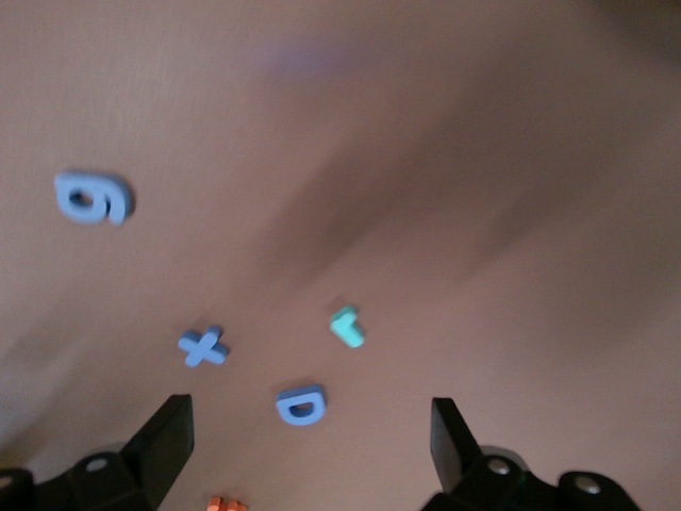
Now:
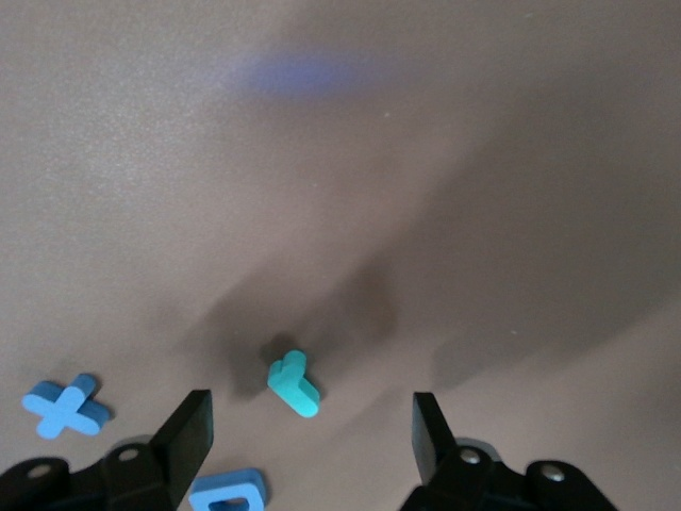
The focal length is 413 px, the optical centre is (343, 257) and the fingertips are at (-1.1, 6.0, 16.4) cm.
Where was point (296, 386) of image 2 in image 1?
[347, 328]
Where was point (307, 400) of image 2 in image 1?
[355, 336]
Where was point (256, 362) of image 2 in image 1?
[322, 314]
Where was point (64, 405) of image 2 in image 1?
[204, 344]
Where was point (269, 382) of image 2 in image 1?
[331, 326]
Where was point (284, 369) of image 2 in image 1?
[341, 318]
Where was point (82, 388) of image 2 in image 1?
[215, 333]
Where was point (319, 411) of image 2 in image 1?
[364, 342]
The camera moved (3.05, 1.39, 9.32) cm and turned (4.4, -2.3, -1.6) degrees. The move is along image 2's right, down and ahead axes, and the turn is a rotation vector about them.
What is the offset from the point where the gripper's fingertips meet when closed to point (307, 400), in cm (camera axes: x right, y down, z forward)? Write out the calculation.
Same point in image 1: (355, 336)
Lens distortion: small
With the camera's turn undone = (355, 336) rotated by (-4.4, 2.3, 1.6) degrees = (369, 370)
Parallax in x = 369 − 307 = 62 px
Pixels from centre = 369 − 343 = 26 px
Depth = (focal length × move right − pixels from centre × move ahead) / parallax = (413 × 3.05 − 26 × 9.32) / 62 = (1259.65 − 242.32) / 62 = 1017.33 / 62 = 16.4 cm
Right of the camera = (x − centre x) × depth / focal length = (307 − 343) × 16.4 / 413 = -1.4 cm
Down from the camera = (y − centre y) × depth / focal length = (400 − 257) × 16.4 / 413 = 5.7 cm
Offset = (right, down, depth) − fingertips = (-1.4, 5.7, 16.4) − (-1.1, 6.0, 16.4) = (-0.3, -0.3, 0.0) cm
Between the fingers? yes
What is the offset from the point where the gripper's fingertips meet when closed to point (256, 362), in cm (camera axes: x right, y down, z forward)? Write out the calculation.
Same point in image 1: (322, 314)
Lens distortion: small
With the camera's turn undone = (322, 314) rotated by (-4.4, 2.3, 1.6) degrees = (336, 346)
Parallax in x = 336 − 256 = 80 px
Pixels from centre = 336 − 343 = -7 px
Depth = (focal length × move right − pixels from centre × move ahead) / parallax = (413 × 3.05 − (-7) × 9.32) / 80 = (1259.65 − (-65.24)) / 80 = 1324.89 / 80 = 16.6 cm
Right of the camera = (x − centre x) × depth / focal length = (256 − 343) × 16.6 / 413 = -3.5 cm
Down from the camera = (y − centre y) × depth / focal length = (362 − 257) × 16.6 / 413 = 4.2 cm
Offset = (right, down, depth) − fingertips = (-3.5, 4.2, 16.6) − (-1.1, 6.0, 16.4) = (-2.4, -1.8, 0.2) cm
Between the fingers? maybe
